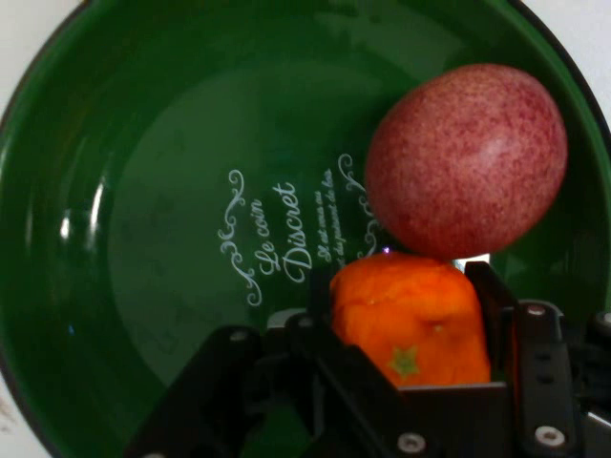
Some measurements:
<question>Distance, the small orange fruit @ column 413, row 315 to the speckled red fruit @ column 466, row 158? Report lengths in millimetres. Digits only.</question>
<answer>46</answer>
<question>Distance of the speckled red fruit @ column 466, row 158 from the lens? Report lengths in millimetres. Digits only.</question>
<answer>162</answer>
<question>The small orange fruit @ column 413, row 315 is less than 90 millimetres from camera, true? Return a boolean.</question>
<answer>false</answer>
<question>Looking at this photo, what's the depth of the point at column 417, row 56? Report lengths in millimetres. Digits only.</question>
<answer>214</answer>
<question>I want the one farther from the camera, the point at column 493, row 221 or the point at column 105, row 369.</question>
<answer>point at column 105, row 369</answer>
